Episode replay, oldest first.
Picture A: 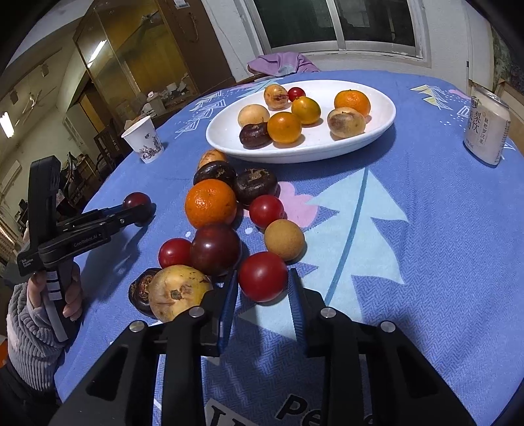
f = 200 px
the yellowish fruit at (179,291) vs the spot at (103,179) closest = yellowish fruit at (179,291)
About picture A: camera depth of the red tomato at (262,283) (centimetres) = 11
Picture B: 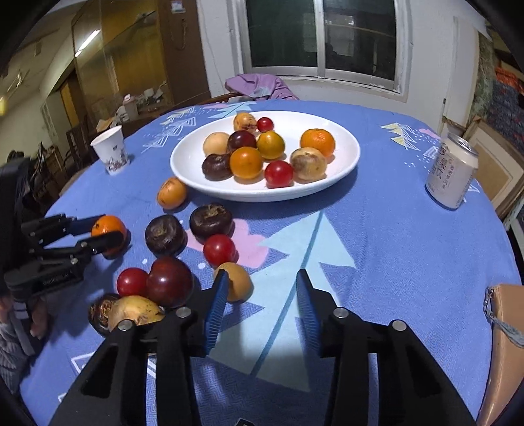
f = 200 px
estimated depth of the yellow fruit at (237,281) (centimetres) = 13
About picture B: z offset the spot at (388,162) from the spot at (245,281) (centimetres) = 13
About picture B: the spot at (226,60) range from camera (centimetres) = 105
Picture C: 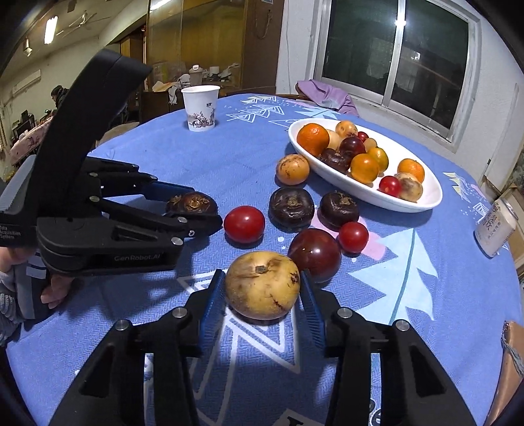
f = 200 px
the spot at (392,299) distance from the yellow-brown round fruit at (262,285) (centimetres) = 12
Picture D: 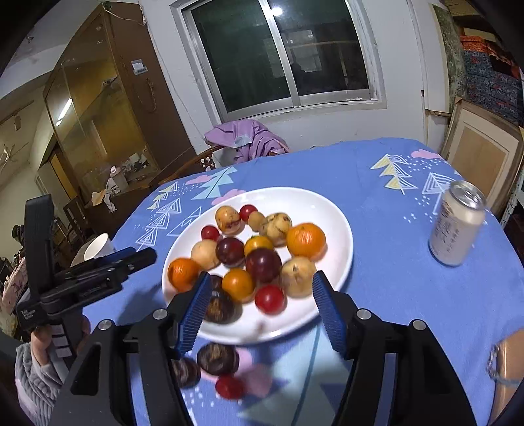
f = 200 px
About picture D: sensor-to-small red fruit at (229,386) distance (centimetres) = 14
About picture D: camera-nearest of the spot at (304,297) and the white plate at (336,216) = spot at (304,297)
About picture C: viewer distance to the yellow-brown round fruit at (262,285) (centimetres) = 11
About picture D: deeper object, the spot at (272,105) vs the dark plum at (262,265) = spot at (272,105)
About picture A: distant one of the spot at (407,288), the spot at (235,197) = spot at (235,197)
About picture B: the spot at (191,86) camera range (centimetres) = 106
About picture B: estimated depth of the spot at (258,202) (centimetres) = 22
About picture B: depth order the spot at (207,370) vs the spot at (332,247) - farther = spot at (332,247)
